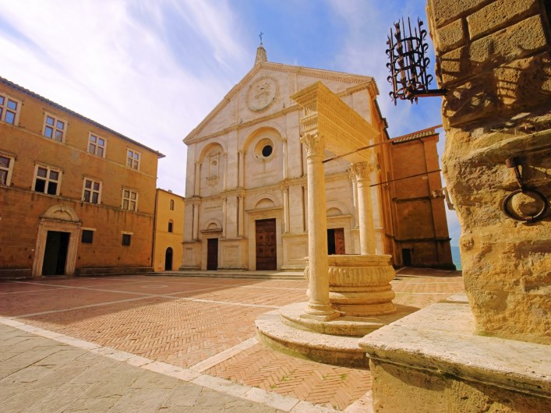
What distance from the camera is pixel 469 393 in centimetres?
182

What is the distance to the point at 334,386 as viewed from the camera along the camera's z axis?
10.4 feet

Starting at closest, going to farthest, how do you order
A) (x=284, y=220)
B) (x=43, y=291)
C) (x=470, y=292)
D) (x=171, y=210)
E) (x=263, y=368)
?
1. (x=470, y=292)
2. (x=263, y=368)
3. (x=43, y=291)
4. (x=284, y=220)
5. (x=171, y=210)

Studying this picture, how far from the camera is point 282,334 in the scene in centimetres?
434

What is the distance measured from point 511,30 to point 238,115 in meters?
22.3

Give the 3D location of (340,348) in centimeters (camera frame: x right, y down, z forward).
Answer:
(84, 187, 376)

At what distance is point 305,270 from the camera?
6.11 metres

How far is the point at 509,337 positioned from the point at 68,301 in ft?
33.4

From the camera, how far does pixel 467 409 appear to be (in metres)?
1.81

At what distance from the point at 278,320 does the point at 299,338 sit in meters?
1.09

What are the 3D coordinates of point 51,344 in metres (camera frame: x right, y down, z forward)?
(-3.50, 2.15, 4.22)

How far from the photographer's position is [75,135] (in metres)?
20.3

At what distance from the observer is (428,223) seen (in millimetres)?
23254

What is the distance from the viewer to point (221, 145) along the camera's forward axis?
23.3 meters

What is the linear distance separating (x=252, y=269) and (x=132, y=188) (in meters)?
13.1

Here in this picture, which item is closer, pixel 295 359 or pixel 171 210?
pixel 295 359

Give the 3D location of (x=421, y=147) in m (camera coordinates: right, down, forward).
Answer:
(12.60, -5.12, 25.15)

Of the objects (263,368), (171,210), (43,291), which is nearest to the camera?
(263,368)

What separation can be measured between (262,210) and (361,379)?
17.2 meters

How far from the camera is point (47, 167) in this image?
1825cm

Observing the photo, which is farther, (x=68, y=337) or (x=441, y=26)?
(x=68, y=337)

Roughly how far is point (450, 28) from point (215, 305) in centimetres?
744

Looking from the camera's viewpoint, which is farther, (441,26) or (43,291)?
(43,291)
